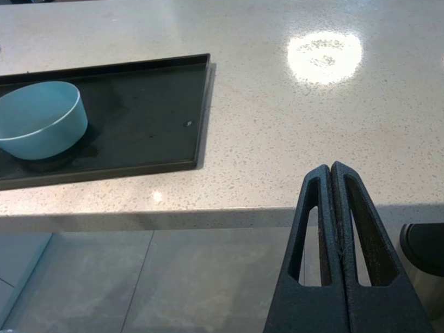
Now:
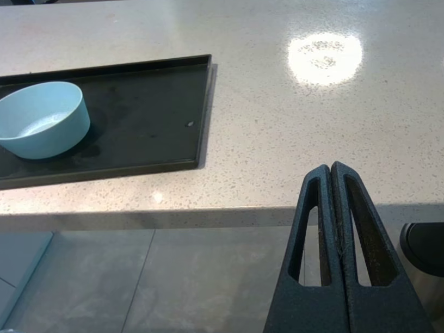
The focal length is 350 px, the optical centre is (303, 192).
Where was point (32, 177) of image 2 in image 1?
[29, 178]
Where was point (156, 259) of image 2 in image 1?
[155, 258]
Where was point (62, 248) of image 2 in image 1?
[61, 248]
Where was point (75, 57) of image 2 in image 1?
[73, 56]
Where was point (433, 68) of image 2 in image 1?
[434, 68]
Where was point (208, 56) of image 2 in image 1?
[206, 56]
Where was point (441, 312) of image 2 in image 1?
[441, 312]
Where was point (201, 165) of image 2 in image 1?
[199, 166]
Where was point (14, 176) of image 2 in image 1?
[11, 176]
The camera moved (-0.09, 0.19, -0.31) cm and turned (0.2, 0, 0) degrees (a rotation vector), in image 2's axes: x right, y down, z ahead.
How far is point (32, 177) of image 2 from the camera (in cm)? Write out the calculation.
Same point in image 1: (29, 178)
Lens distortion: too large to triangulate
Estimated depth ≈ 41.2 cm
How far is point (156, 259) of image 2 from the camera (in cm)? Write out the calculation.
Same point in image 1: (155, 258)
Lens distortion: small
With the camera's turn undone = (155, 258) rotated by (-0.2, 0, 0) degrees = (155, 259)
Parallax in x = 155 − 156 = -1 px, too small to triangulate
Estimated depth ≈ 129.1 cm
